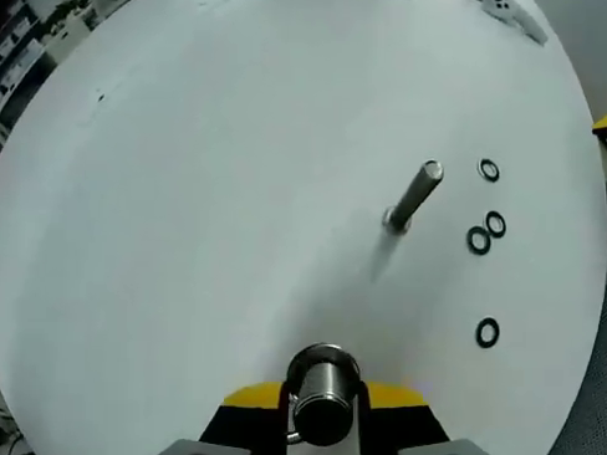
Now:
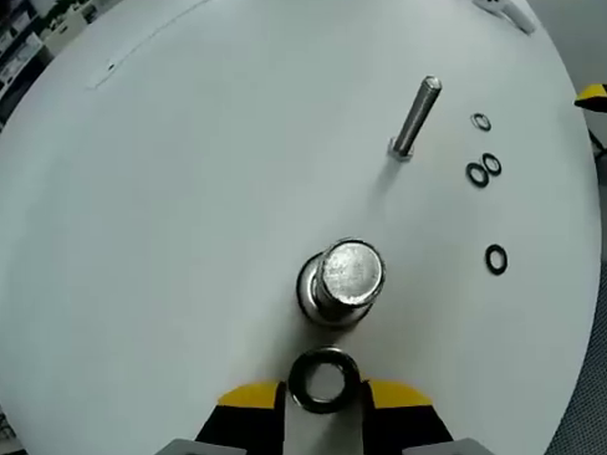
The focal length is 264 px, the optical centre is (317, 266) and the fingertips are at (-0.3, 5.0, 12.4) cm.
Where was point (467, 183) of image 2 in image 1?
[467, 252]
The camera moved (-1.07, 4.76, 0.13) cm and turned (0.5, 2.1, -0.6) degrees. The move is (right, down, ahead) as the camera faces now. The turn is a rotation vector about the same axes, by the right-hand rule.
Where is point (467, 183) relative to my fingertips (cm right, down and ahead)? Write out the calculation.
In image 1: (467, 252)
Lens distortion: too large to triangulate
Depth by eye ≈ 14.8 cm
Right of the camera ≈ 9.9 cm
Down from the camera ≈ -5.5 cm
From the fingertips = (right, down, depth) − fingertips = (9.9, -5.5, 14.8) − (-0.3, 5.0, 12.4) = (10.2, -10.5, 2.4) cm
Between the fingers? no
